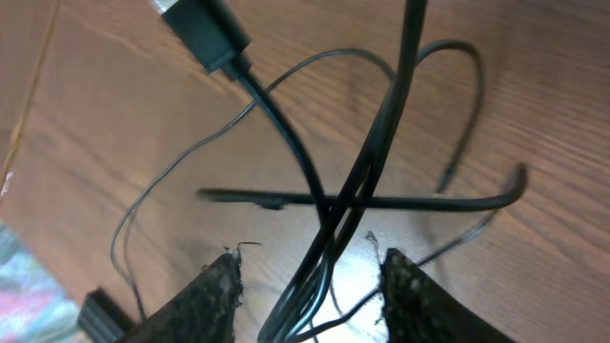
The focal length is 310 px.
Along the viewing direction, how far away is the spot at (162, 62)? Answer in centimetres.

approximately 46.7 centimetres

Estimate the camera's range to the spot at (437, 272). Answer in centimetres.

approximately 30.5 centimetres

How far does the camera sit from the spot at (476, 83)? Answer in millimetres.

approximately 295 millimetres

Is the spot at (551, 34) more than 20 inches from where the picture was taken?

no

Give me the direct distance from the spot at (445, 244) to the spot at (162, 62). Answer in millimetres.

approximately 456 millimetres

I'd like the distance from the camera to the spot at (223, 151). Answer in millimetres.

approximately 416 millimetres

